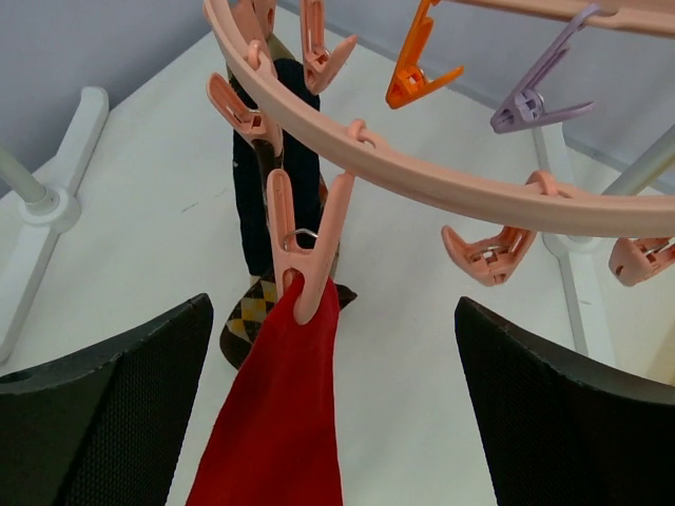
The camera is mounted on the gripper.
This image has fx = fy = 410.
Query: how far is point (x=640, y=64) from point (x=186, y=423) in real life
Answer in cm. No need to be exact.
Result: 59 cm
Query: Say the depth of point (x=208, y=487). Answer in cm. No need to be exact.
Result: 16 cm
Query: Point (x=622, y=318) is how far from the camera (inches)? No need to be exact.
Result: 18 in
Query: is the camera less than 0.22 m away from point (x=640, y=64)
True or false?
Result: False
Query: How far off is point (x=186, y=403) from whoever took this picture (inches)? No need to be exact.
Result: 5 in
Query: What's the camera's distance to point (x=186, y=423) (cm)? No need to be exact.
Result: 12 cm
